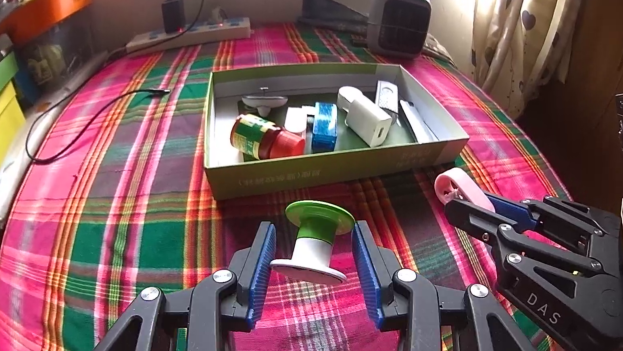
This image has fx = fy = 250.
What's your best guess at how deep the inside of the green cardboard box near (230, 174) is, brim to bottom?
about 3.4 centimeters
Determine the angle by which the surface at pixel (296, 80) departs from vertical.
about 11 degrees
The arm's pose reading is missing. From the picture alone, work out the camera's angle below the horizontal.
about 49 degrees
